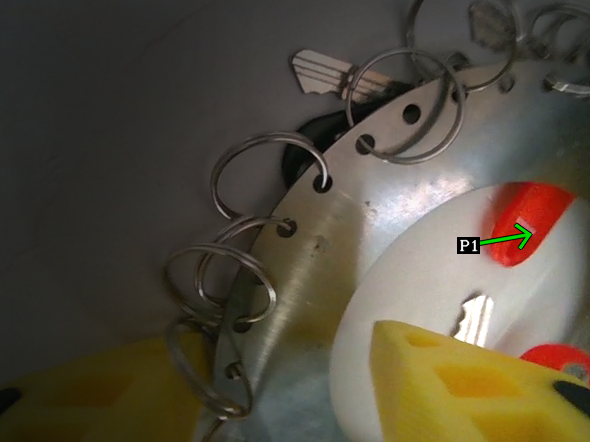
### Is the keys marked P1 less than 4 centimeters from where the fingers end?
no

